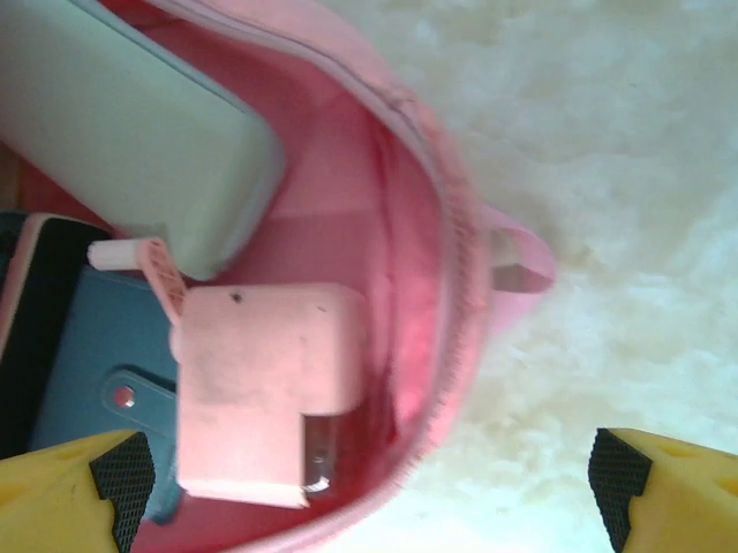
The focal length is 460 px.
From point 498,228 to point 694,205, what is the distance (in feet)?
0.29

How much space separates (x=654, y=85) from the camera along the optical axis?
0.21 m

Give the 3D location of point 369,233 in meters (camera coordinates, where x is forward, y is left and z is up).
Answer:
(0.223, 0.000, 0.024)

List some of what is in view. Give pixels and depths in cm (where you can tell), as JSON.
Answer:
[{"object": "square pinkish block", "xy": [261, 381], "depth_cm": 15.9}, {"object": "bag", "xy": [443, 229]}]

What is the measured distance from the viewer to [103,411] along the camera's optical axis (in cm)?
20.5

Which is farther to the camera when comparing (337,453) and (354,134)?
(354,134)

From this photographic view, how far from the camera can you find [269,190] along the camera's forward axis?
0.623 ft

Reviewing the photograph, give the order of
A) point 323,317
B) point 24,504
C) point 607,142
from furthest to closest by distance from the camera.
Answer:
point 607,142
point 323,317
point 24,504

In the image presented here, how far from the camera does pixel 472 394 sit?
22.1cm

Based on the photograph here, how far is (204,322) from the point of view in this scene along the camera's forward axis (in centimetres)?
16.7

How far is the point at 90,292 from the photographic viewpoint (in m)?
0.21

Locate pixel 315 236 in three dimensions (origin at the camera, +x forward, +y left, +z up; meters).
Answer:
(0.231, 0.027, 0.023)

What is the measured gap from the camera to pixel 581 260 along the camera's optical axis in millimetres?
214

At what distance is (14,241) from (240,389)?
133 millimetres

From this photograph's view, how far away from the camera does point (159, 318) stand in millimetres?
202

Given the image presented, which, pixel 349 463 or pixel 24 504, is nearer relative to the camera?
pixel 24 504

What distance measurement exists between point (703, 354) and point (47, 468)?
0.784 ft

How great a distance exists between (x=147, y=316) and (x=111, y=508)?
13.7 cm
